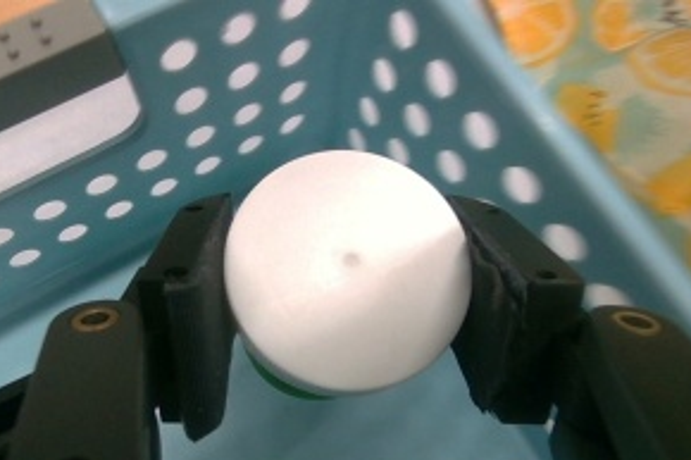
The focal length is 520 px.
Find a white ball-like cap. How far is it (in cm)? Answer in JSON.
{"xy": [349, 265], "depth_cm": 7.4}
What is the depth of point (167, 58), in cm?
11.4
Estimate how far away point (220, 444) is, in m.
0.16
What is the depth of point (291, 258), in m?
0.07
